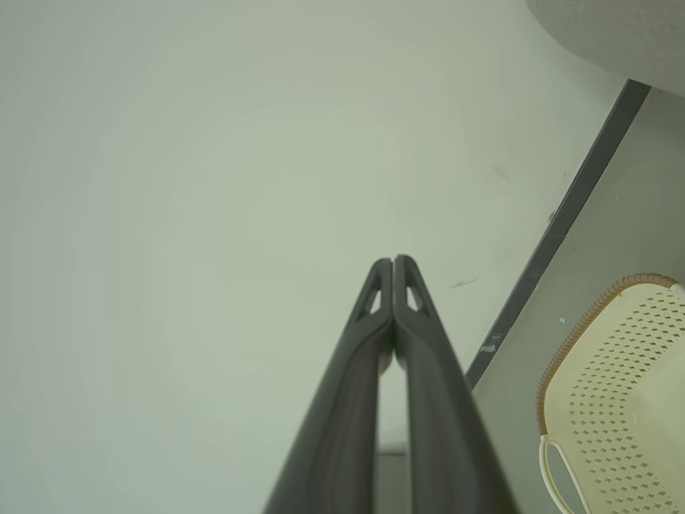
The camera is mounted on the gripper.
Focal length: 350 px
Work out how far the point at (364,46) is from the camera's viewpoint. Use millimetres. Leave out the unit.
452
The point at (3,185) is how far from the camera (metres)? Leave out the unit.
0.556
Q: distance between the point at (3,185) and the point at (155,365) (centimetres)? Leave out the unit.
49.0
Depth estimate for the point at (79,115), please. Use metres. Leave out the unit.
0.501
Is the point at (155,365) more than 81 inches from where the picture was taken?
no
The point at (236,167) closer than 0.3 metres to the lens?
no
